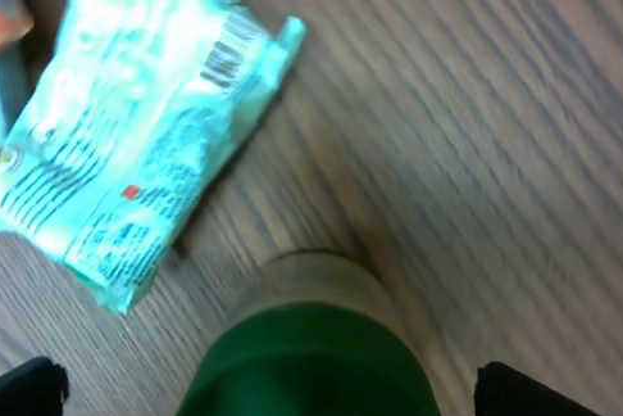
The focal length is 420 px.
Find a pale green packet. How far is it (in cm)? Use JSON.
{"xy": [160, 81], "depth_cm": 14.4}
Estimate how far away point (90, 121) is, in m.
0.148
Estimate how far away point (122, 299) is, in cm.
14.6
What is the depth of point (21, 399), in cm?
7.9
